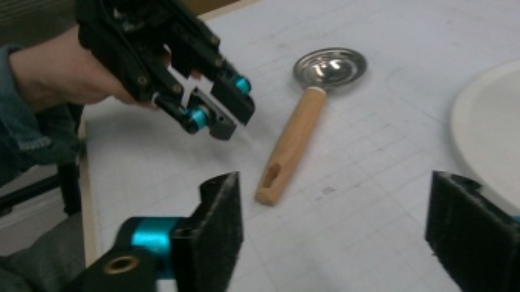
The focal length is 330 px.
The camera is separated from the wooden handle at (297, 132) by 0.261 m.
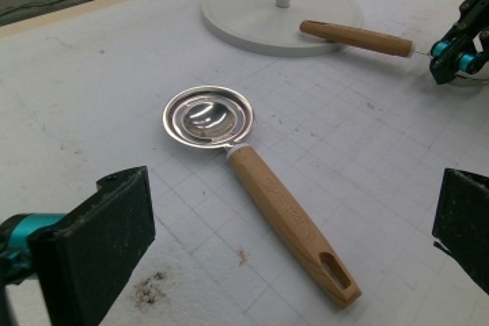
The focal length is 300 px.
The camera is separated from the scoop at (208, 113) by 0.243 m.
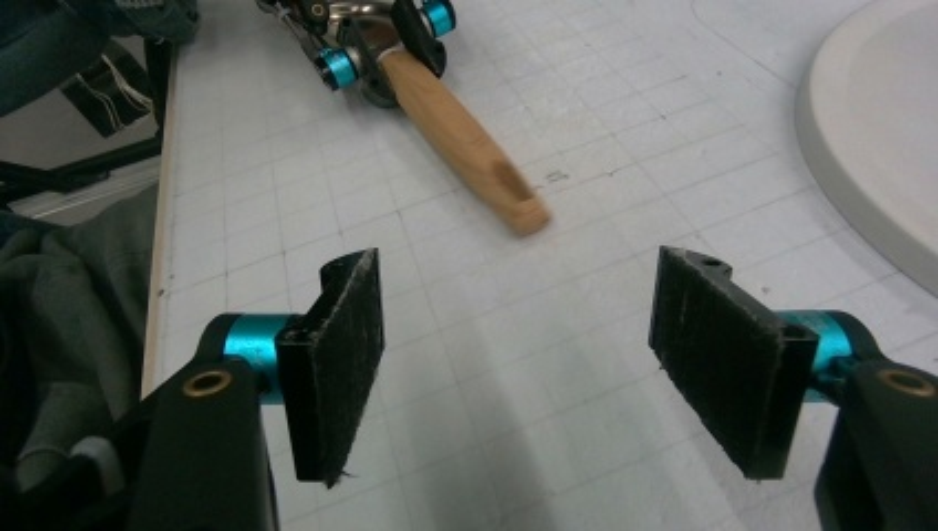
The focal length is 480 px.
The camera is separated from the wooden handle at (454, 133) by 0.190 m.
